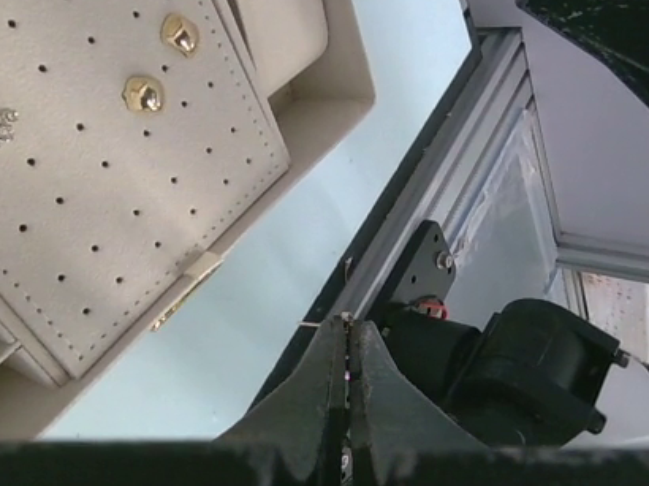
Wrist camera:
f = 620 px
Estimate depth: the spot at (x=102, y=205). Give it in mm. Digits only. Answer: 173
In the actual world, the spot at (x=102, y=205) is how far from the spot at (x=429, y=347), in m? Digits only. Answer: 0.268
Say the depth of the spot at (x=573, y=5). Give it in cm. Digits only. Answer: 13.5
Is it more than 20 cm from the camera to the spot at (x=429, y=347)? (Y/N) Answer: Y
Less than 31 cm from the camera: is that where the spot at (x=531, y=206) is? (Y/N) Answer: N
